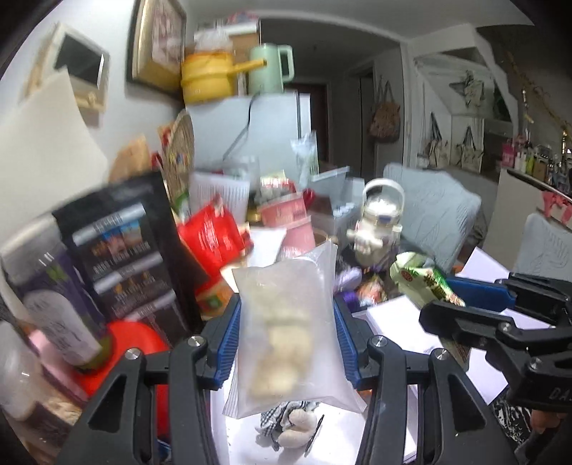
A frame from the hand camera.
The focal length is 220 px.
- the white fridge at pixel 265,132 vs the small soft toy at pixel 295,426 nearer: small soft toy
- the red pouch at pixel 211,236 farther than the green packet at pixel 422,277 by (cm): 28
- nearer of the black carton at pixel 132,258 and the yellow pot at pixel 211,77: black carton
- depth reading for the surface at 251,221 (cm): 45
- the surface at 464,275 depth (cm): 31
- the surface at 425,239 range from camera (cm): 56
